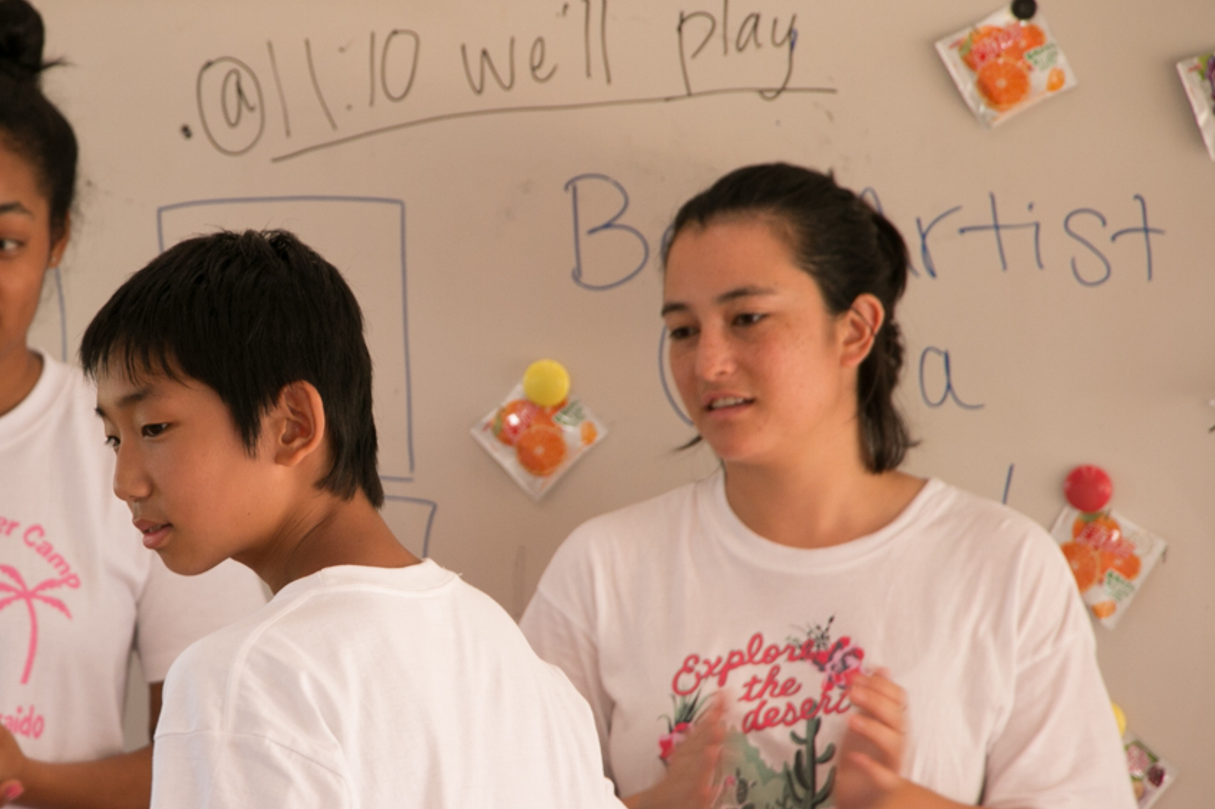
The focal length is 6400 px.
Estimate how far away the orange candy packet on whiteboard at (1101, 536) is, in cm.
538.2
